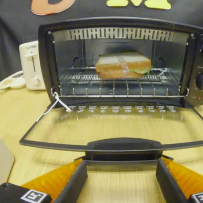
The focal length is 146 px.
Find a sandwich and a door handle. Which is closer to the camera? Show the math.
Sandwich: pixel (122, 64), depth ≈ 25.0 cm
Door handle: pixel (123, 149), depth ≈ 14.7 cm
Compare the depths: 14.7 < 25.0
Answer: door handle
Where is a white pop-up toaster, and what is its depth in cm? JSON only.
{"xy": [31, 64], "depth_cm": 31.3}
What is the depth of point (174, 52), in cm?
28.1
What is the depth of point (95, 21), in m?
0.182
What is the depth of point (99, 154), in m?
0.147
